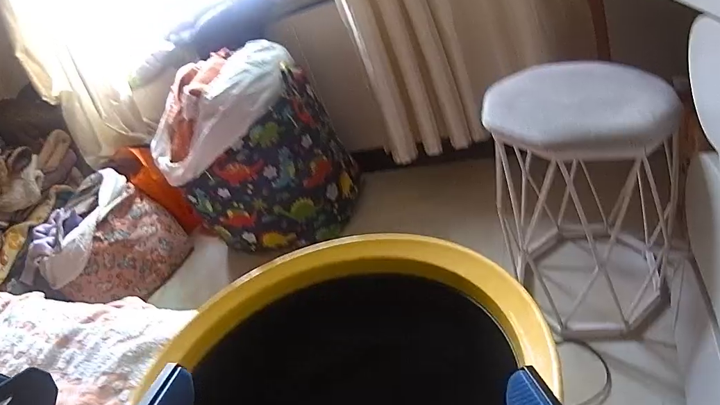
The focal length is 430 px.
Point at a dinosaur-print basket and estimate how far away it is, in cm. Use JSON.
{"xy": [285, 184], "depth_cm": 117.1}
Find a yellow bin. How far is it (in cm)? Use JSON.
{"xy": [405, 332], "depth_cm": 32.7}
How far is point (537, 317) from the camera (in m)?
0.209
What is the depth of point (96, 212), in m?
1.291
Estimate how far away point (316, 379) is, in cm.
36.6
